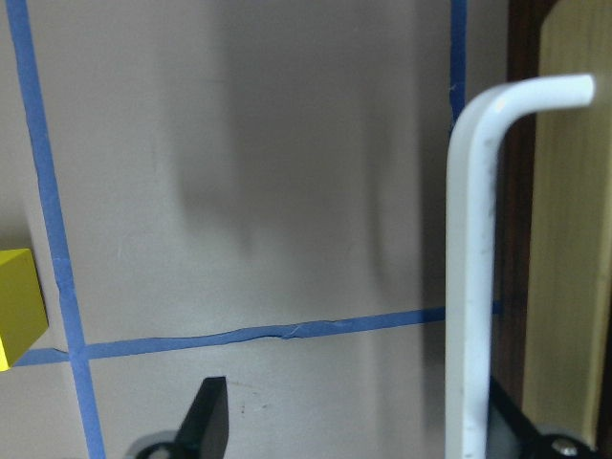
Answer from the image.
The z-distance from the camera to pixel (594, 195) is 133 mm.
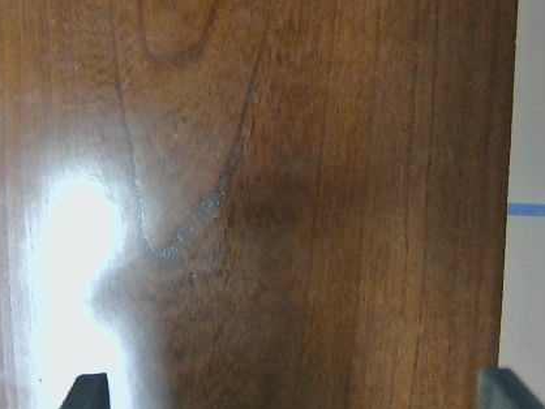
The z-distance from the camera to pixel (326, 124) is 272 mm.
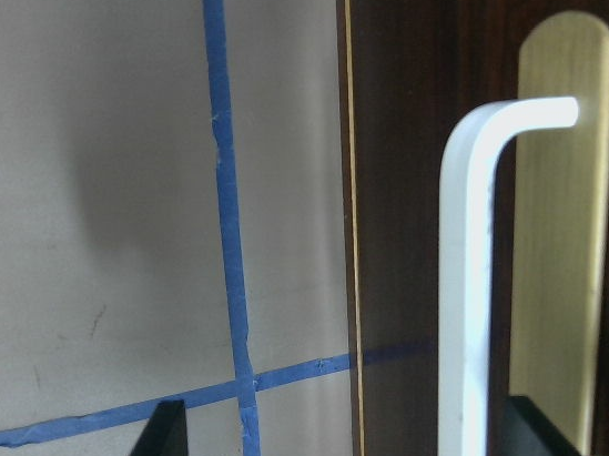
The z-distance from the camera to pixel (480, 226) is 125 mm.
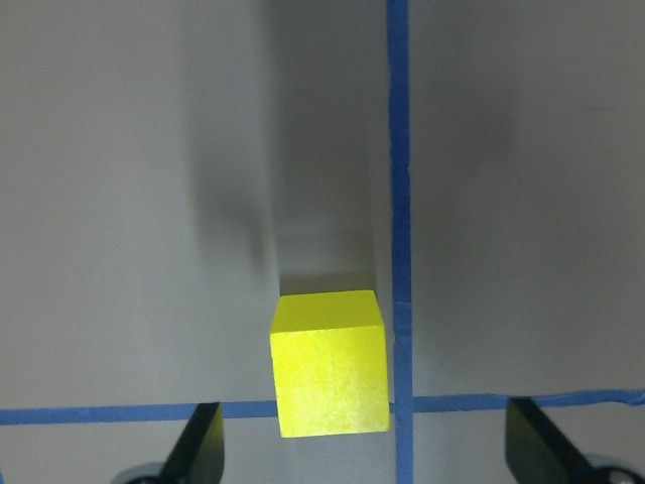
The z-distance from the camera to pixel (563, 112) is 223 mm.
